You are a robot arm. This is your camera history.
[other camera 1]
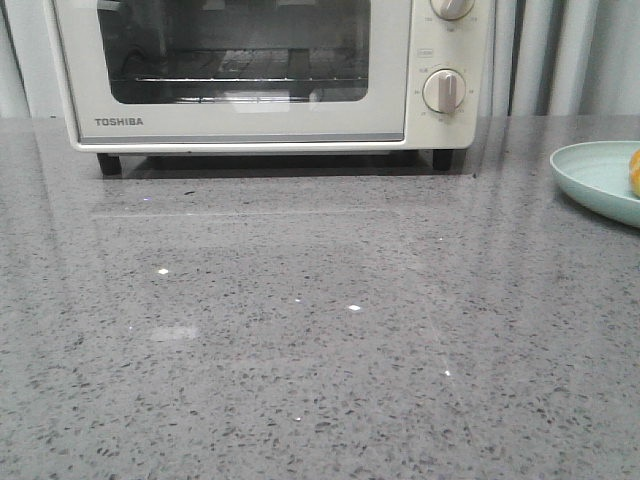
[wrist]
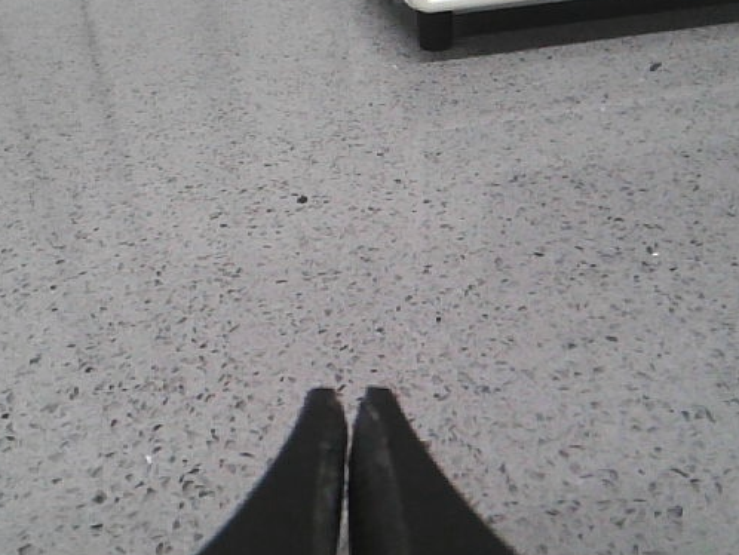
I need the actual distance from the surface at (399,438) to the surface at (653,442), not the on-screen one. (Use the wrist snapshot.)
Approximately 9.7 centimeters.
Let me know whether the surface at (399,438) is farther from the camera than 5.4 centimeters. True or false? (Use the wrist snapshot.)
true
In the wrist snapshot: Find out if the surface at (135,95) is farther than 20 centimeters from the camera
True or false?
true
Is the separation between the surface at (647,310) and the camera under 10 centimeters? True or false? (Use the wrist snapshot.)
false
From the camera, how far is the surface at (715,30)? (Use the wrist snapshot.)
It's 36.2 centimeters away.
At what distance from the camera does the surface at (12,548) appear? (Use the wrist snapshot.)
Roughly 15.7 centimeters.
